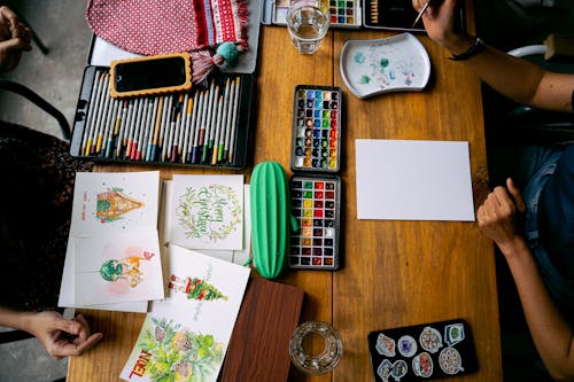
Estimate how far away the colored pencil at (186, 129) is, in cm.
91.9
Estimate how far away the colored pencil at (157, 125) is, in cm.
92.5
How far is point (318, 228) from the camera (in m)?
0.89
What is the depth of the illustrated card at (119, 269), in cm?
86.9
